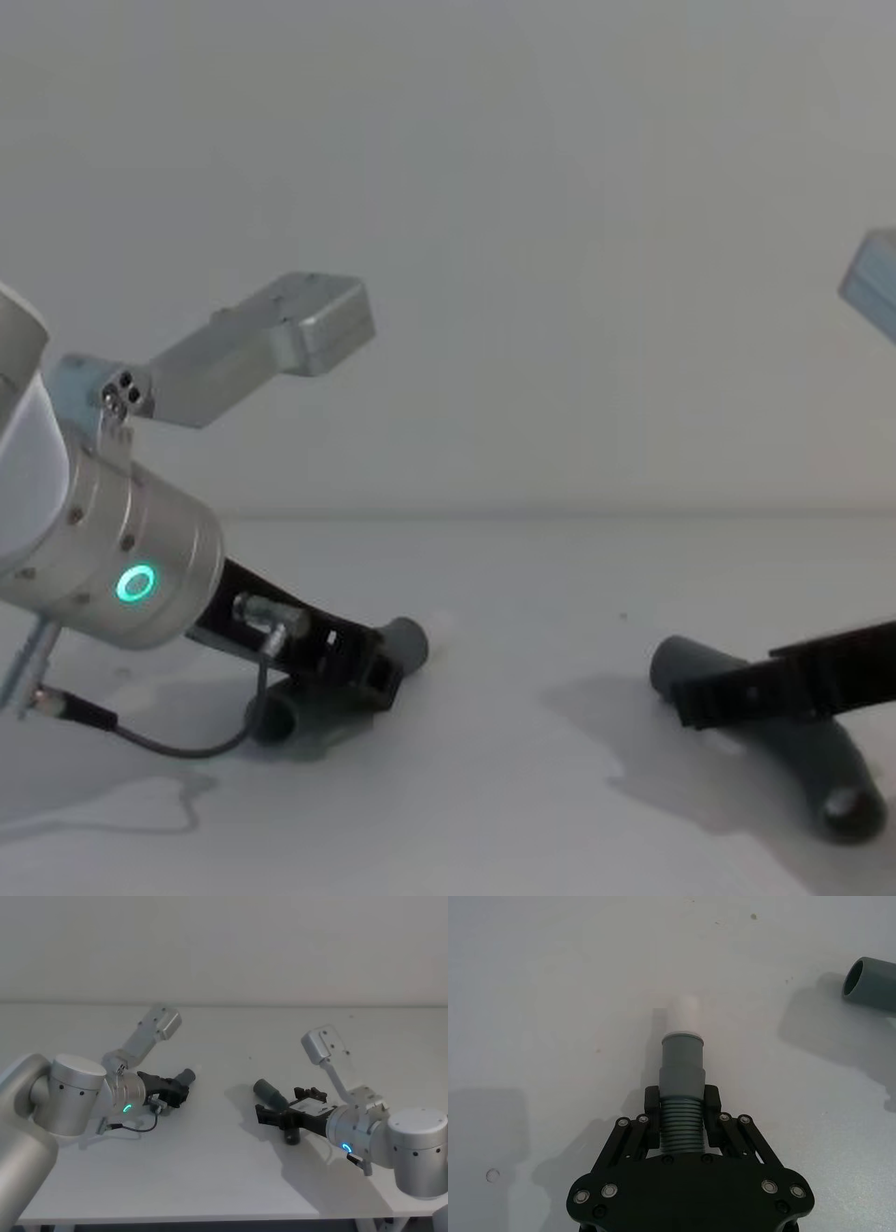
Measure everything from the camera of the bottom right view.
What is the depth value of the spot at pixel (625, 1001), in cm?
19.2 cm
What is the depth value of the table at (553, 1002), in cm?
18.7 cm
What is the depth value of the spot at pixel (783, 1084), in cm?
17.6 cm
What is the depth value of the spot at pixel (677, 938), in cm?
20.7 cm
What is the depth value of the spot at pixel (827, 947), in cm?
21.4 cm
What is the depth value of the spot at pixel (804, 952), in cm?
21.1 cm
